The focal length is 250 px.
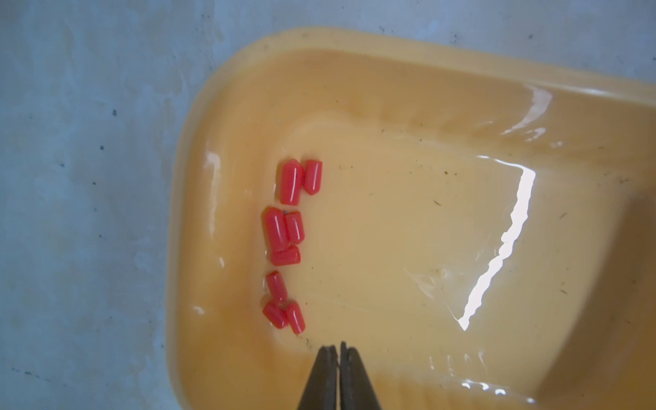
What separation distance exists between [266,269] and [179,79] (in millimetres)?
115

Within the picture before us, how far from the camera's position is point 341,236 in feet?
0.473

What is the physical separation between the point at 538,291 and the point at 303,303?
0.136m

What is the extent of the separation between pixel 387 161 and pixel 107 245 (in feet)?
0.614

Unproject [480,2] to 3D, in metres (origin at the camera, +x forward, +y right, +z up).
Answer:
(0.122, 0.075, 0.092)

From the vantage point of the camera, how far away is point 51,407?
0.619 feet

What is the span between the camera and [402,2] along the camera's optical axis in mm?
126

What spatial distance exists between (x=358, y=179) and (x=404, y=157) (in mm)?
27

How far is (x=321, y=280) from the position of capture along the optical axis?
149mm

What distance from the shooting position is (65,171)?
15.8cm

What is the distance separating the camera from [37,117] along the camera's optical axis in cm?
15.4

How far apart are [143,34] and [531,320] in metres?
0.269

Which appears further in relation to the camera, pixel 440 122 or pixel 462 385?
pixel 462 385

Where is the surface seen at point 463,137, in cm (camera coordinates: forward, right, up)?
(13.0, 7.2, 3.3)

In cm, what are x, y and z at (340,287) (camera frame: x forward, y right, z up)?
(14.9, 0.8, -4.8)

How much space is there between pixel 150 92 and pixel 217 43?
4.9 centimetres

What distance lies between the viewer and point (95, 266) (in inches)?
6.52

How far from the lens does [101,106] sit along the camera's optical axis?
0.490ft

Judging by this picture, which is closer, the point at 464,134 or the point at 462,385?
the point at 464,134

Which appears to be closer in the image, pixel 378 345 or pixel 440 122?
pixel 440 122

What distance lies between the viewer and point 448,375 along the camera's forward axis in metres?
0.150
